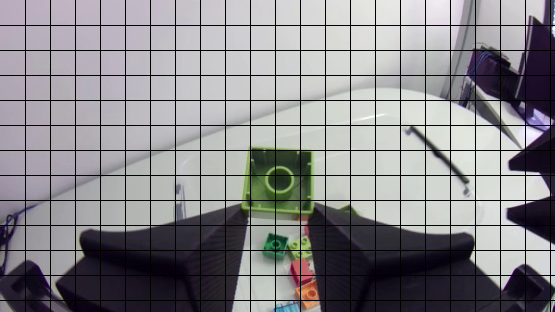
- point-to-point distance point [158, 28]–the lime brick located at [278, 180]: 40.7 cm
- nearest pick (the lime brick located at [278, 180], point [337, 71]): the lime brick located at [278, 180]
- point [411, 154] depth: 24.0 cm
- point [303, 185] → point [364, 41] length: 68.8 cm
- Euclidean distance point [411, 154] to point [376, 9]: 58.3 cm
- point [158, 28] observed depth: 33.7 cm
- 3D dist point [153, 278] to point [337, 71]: 70.5 cm
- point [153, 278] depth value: 3.8 cm
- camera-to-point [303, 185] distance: 11.2 cm
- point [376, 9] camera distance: 56.1 cm
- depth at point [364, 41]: 62.1 cm
